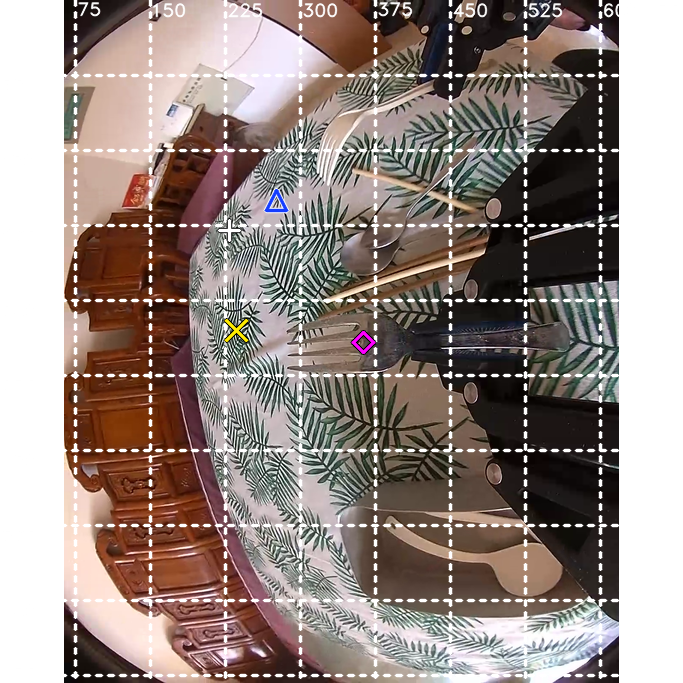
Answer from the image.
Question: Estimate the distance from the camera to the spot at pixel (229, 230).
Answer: 0.43 meters.

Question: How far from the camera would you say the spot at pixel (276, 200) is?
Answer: 0.33 meters.

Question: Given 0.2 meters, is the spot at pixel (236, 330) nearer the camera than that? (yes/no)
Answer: No.

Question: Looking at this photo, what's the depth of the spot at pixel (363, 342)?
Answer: 0.12 meters.

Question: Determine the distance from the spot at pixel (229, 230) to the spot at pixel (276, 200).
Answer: 0.16 meters.

